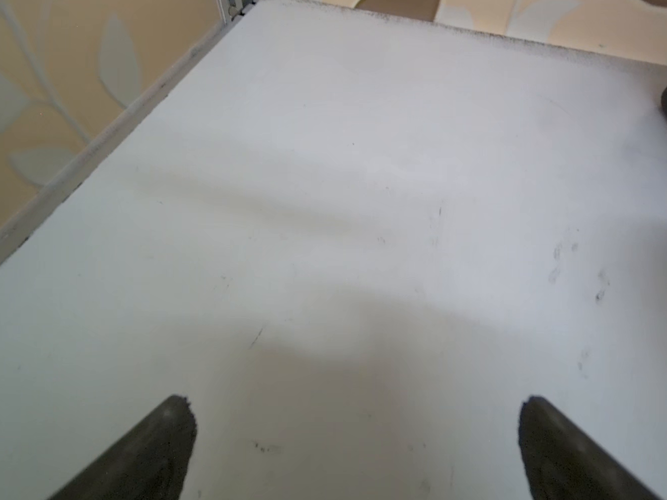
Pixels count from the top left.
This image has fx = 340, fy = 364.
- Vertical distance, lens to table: 16 cm
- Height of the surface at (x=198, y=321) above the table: 0 cm
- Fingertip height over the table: 6 cm
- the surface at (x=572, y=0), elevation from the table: 3 cm
